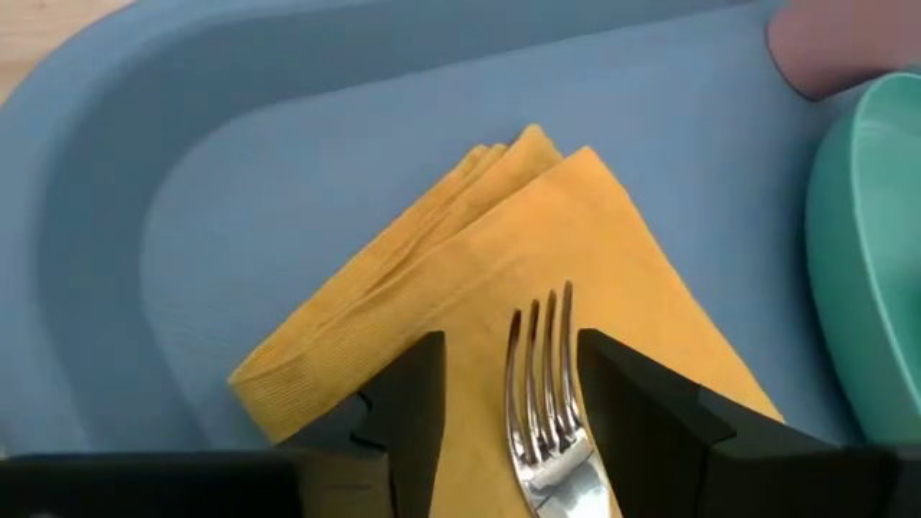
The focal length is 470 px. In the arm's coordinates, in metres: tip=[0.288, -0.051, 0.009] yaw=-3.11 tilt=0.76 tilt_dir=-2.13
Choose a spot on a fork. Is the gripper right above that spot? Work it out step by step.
Fork: at (559, 472)
Going straight down, the gripper lands at: (489, 348)
Error right in the picture ≈ 0.019 m
Error up in the picture ≈ -0.031 m
Picture right, in the arm's axes = (cos(yaw), sin(yaw)) = (cos(-3.11), sin(-3.11)) = (-1.000, -0.032)
Picture up, in the arm's axes = (-sin(yaw), cos(yaw)) = (0.032, -1.000)
Move = error right * picture right + error up * picture up = 0.019 * (-1.000, -0.032) + (-0.031) * (0.032, -1.000) = (-0.020, 0.030) m
Target = tip + move = (0.288, -0.051) + (-0.020, 0.030) = (0.268, -0.021) m
Distance to move = sqrt((-0.020)^2 + 0.030^2) = 0.036 m
Lined up (within 0.02 m)? 0.036 >= 0.02, so no
